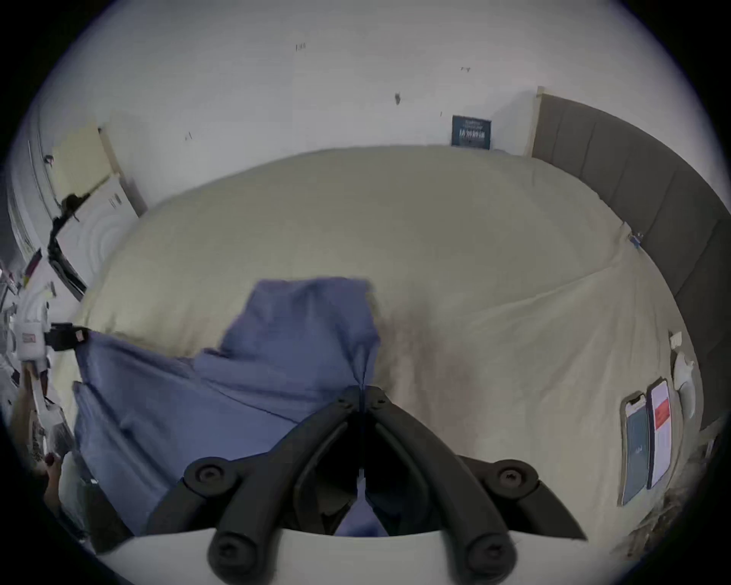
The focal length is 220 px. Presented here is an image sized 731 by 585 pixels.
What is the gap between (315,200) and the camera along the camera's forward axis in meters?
0.34

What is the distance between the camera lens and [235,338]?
17.2 centimetres

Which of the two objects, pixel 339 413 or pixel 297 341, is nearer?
pixel 339 413

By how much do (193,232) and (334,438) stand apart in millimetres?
469

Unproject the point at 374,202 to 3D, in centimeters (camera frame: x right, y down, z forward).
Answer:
(1.3, -14.2, 32.0)

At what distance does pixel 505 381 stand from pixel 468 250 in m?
0.16

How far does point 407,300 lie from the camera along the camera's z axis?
20.6cm

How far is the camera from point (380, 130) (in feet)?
2.28

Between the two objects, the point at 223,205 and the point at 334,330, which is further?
the point at 223,205

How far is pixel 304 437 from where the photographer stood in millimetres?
63

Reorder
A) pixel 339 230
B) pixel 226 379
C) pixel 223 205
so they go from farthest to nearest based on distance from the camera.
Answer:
pixel 223 205, pixel 339 230, pixel 226 379

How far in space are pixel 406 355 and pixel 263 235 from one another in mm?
263

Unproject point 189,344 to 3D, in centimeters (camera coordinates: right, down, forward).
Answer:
(-20.2, 5.9, 18.9)

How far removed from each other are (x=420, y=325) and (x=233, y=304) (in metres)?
0.20

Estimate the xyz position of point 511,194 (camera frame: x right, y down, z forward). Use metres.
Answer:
(0.276, -0.186, 0.323)

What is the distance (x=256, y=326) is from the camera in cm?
17.7

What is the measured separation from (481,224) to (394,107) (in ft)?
2.30

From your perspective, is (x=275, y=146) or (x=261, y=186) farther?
(x=275, y=146)

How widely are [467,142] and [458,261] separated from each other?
82.2 cm

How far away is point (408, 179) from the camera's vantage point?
0.37 metres

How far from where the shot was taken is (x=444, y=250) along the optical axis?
0.24 metres

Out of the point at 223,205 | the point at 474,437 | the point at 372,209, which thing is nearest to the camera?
the point at 474,437

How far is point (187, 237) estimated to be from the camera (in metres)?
0.33
